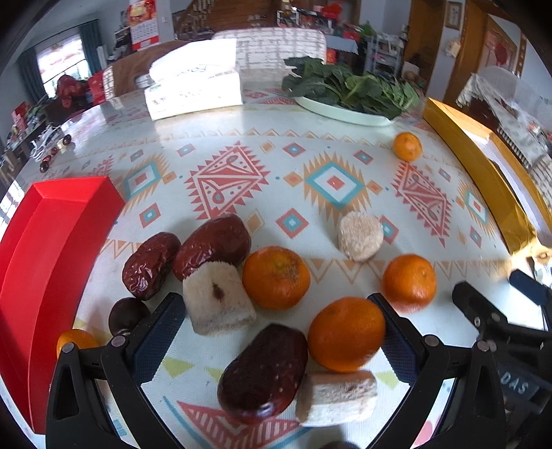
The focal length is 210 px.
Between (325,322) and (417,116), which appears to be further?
(417,116)

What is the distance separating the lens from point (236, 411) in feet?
0.205

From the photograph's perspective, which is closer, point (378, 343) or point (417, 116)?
point (378, 343)

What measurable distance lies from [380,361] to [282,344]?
0.062 m

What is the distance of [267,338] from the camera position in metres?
0.086

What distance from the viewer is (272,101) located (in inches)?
10.73

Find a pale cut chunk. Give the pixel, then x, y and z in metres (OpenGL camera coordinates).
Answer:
(336, 397), at (0.025, -0.066, -0.063)

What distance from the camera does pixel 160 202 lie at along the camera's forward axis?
0.159 meters

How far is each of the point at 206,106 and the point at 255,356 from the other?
0.300 m

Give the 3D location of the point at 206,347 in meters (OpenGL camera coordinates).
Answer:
(-0.038, -0.063, -0.099)

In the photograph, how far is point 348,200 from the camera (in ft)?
0.521

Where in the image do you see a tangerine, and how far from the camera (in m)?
[347, 333], 0.074 m

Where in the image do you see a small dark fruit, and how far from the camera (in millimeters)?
[126,316], 86 millimeters

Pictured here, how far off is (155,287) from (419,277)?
144 millimetres

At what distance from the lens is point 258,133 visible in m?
0.214

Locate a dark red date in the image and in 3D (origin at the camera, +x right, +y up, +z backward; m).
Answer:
(264,373), at (-0.004, -0.056, -0.072)

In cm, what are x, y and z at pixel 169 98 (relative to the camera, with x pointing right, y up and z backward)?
(-14.7, 18.7, -22.5)

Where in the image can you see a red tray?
(52, 249)

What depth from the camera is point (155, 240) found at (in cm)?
11.0

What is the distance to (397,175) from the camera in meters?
0.180

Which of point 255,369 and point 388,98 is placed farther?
point 388,98

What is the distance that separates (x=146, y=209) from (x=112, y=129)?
0.903 ft
